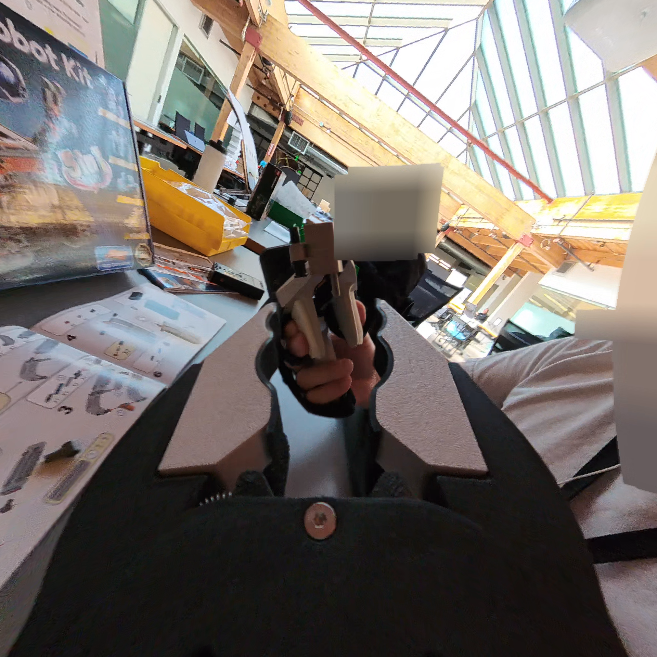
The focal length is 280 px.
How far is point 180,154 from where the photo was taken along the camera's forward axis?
3.944 metres

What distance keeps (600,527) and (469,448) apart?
11.05 inches

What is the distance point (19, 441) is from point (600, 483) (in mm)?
448

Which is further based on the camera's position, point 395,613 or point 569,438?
point 569,438

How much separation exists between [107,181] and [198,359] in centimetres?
23.2

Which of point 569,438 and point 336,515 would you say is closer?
point 336,515

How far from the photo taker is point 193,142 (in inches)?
152.13

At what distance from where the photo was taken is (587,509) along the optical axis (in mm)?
241

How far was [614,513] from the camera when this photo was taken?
225 millimetres

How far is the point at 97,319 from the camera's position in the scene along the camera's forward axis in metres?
0.286

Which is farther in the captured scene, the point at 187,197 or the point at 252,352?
the point at 187,197

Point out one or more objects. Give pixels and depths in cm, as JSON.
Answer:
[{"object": "bracket", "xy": [318, 242], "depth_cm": 13.7}, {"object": "upright dark-blue kit box", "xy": [64, 178], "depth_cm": 27.3}, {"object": "printed instruction sheet", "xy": [106, 355], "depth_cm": 26.1}]

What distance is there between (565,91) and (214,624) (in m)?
7.177

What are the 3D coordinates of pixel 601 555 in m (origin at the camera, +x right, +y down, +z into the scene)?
(0.210, 0.175, 0.213)

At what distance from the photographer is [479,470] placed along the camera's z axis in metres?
0.062

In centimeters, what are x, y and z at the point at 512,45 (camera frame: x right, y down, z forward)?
(314.0, -482.9, 470.6)

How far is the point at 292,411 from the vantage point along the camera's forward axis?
1.129ft

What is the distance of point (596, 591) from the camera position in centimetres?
4.5
